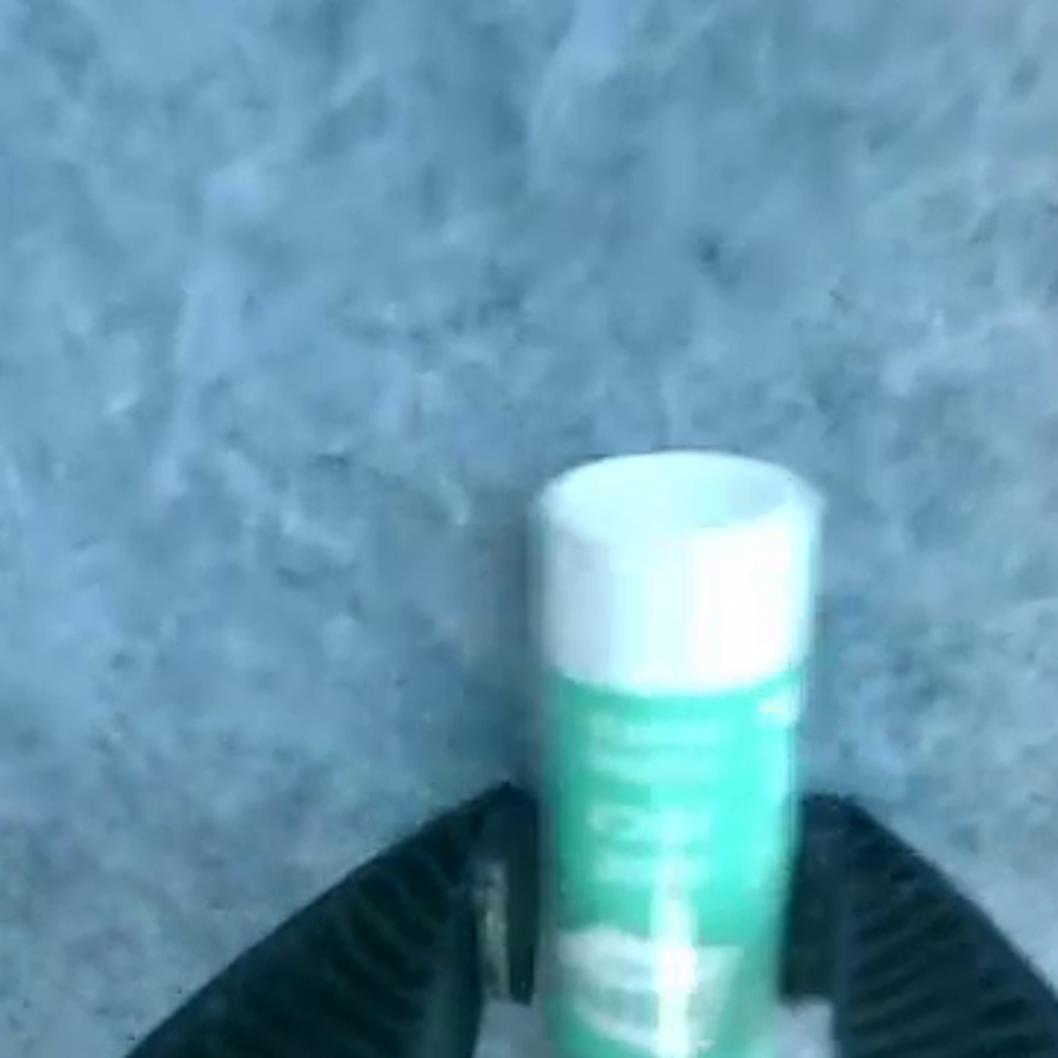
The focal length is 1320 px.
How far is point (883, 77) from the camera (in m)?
0.095
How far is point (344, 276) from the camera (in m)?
0.101
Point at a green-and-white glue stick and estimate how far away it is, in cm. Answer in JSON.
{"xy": [669, 643], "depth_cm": 9.2}
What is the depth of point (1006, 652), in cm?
11.2
